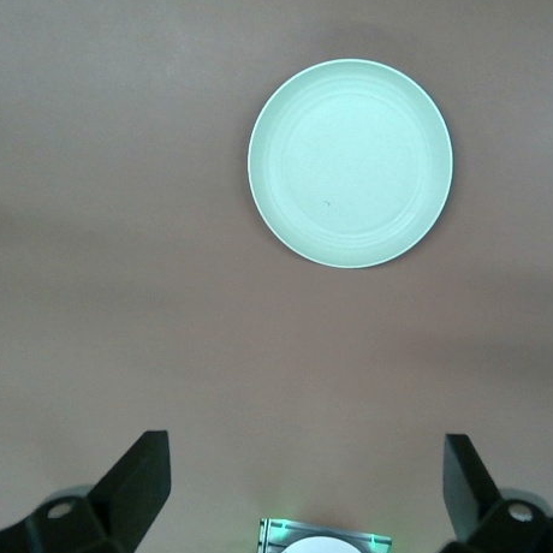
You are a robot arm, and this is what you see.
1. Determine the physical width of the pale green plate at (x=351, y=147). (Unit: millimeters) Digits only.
227
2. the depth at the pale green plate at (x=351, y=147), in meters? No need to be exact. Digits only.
0.53
